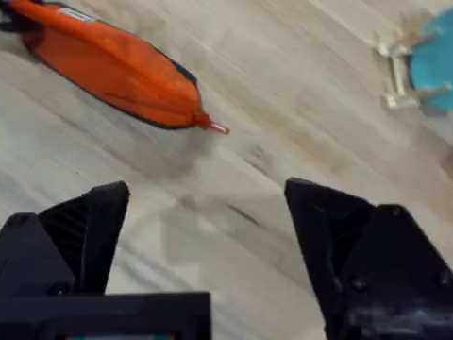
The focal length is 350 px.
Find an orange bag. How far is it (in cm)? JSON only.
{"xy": [101, 57], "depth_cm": 35.6}
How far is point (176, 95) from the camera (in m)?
0.367
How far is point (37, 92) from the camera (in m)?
0.433
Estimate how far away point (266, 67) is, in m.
0.458
